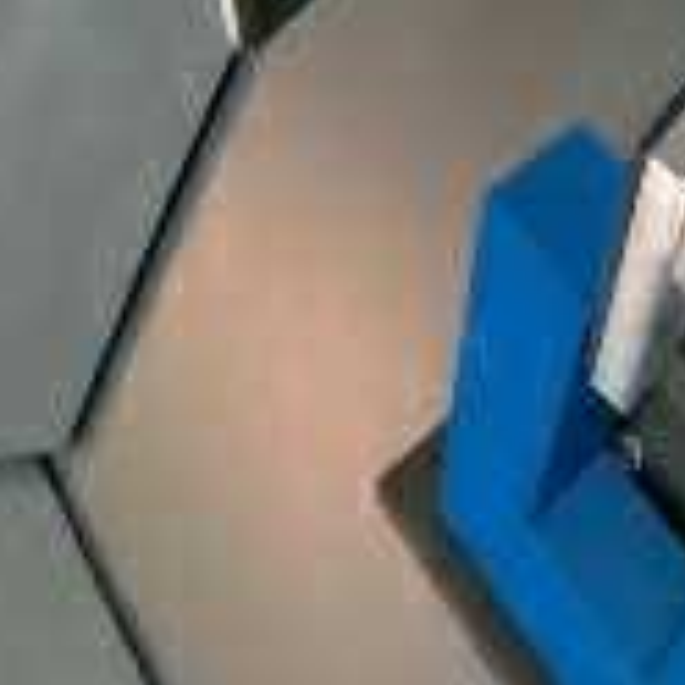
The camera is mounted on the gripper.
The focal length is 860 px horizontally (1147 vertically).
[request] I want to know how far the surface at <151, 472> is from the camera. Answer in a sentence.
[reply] The distance between the camera and the surface at <151, 472> comes out to 377 mm.
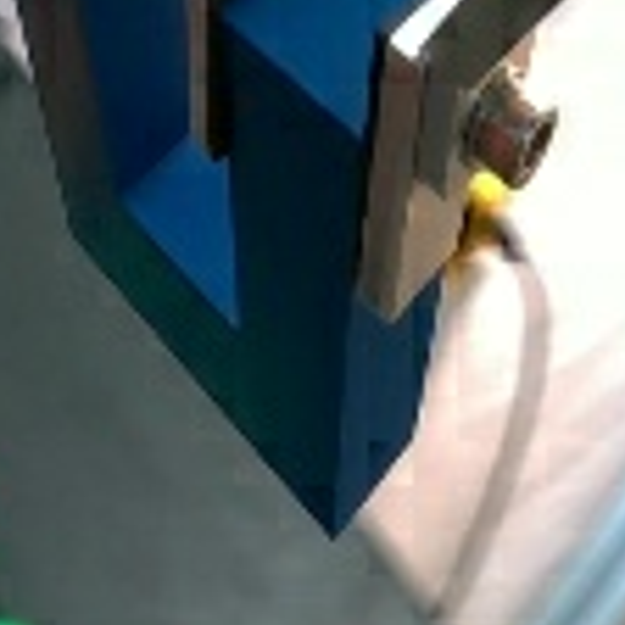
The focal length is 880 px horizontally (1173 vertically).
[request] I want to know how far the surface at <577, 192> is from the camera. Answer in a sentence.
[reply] The distance between the camera and the surface at <577, 192> comes out to 572 mm.
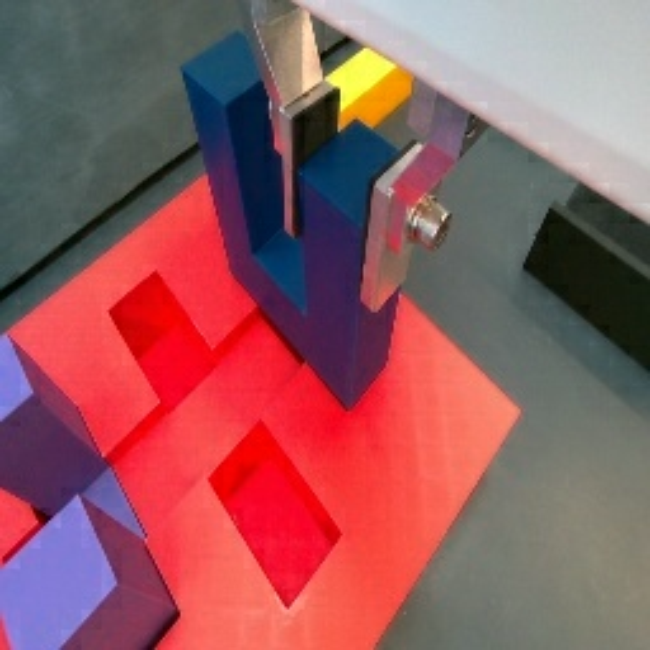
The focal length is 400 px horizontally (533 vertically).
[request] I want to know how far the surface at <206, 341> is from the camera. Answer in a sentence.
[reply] The distance between the camera and the surface at <206, 341> comes out to 225 mm.
